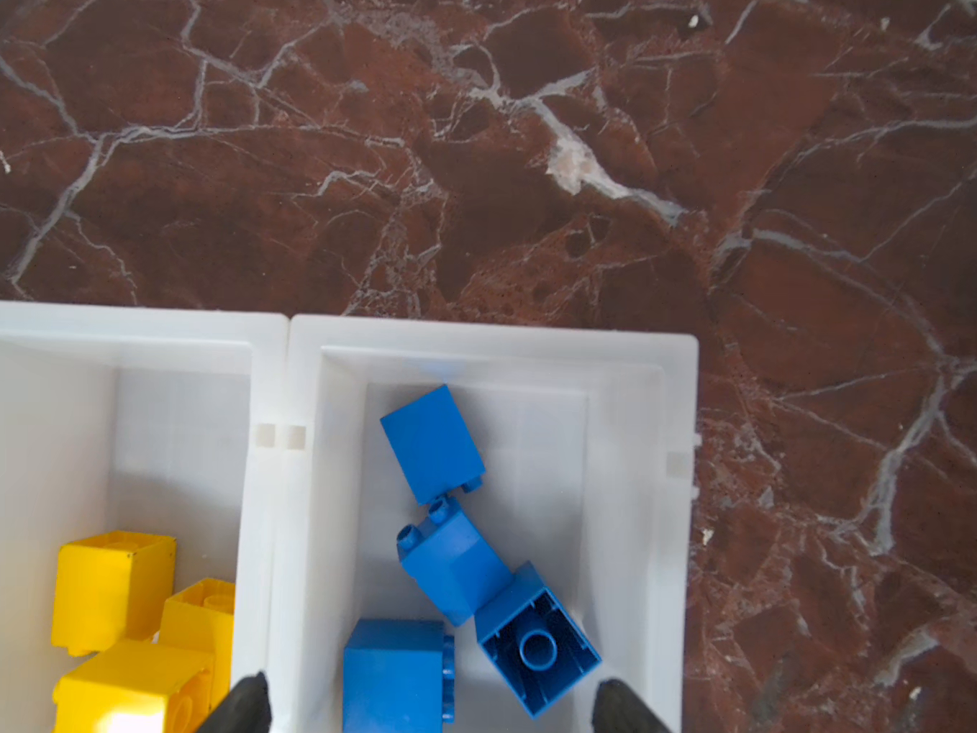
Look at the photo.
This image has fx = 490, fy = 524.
To push the blue brick at x=450, y=558 away from the small yellow lego at x=133, y=699, which side of the blue brick at x=450, y=558 does my hand go on, right or left, from the camera's view?

left

If the image were flipped left-to-right, on which side of the blue brick at x=450, y=558 would the small yellow lego at x=133, y=699 be, left or right?

right

Viewed upside down, would the small yellow lego at x=133, y=699 look lower in the photo than the blue brick at x=450, y=558?

no

